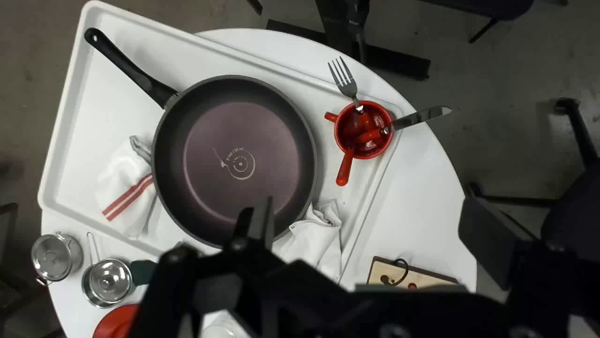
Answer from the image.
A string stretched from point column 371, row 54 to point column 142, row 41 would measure 3 feet.
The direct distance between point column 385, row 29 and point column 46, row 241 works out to 4 feet.
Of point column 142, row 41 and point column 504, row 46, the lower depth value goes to point column 142, row 41.
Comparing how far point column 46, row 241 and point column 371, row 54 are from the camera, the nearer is point column 46, row 241.
